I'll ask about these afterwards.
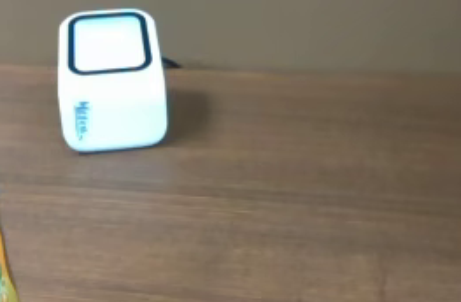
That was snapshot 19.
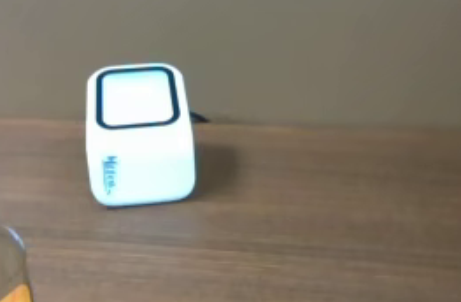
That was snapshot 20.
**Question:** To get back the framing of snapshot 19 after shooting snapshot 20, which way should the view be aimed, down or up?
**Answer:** Down

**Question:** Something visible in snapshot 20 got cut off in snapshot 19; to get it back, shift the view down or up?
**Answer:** Up

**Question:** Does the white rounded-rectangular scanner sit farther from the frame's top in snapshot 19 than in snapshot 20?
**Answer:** No

